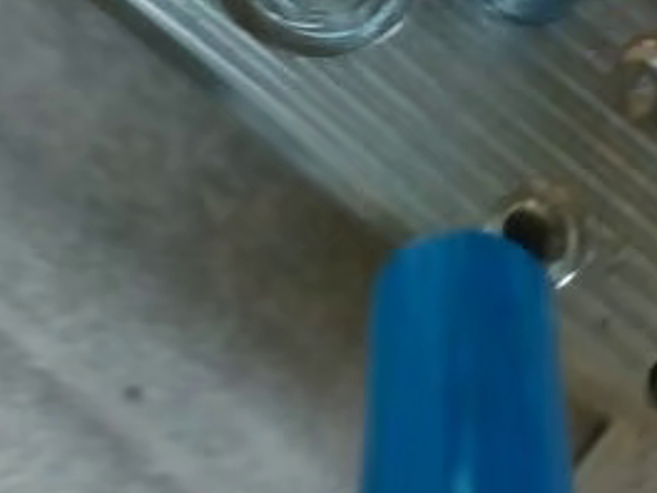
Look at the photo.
Input: Camera distance of the spot at pixel (x=421, y=195) (inches)? Leave out the unit.
Output: 10.8
Input: Camera distance of the spot at pixel (x=352, y=252) (inches)? Leave out the unit.
Output: 12.9
Input: Camera distance of the spot at pixel (x=314, y=292) (inches)? Leave out the unit.
Output: 12.9
